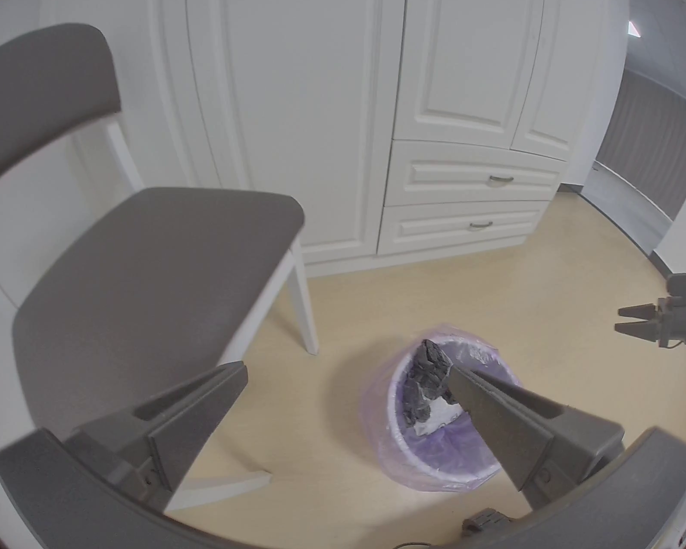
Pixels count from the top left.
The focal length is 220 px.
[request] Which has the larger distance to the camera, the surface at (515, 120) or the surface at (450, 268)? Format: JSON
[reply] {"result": "surface at (450, 268)"}
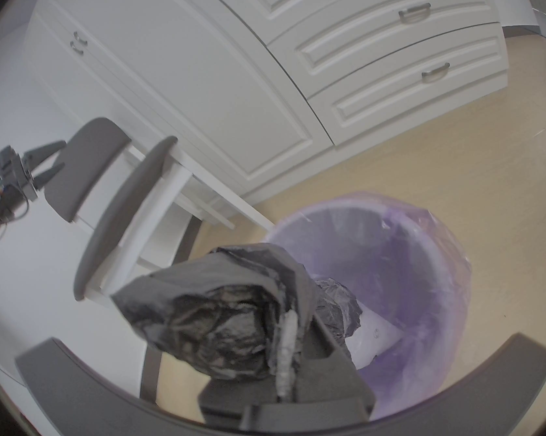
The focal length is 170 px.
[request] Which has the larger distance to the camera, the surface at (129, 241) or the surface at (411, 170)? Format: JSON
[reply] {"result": "surface at (411, 170)"}
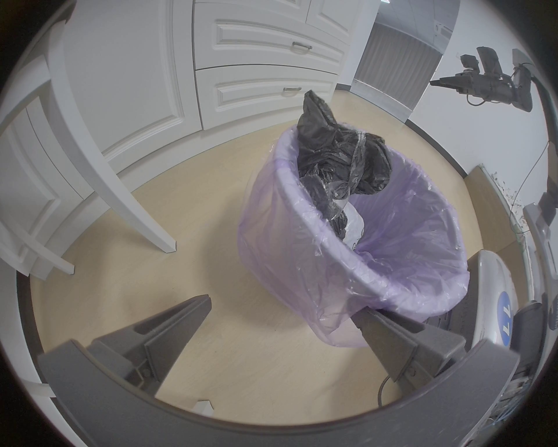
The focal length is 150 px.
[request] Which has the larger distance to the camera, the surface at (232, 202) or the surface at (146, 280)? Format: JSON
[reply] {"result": "surface at (232, 202)"}
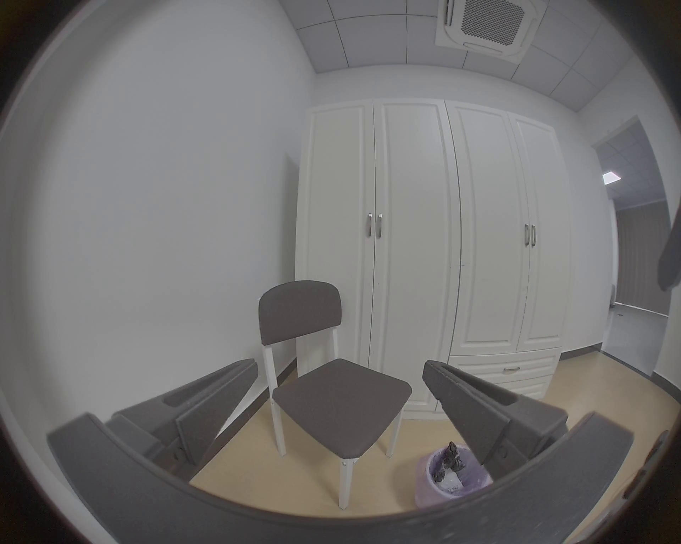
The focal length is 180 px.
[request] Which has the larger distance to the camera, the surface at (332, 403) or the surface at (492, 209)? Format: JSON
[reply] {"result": "surface at (492, 209)"}
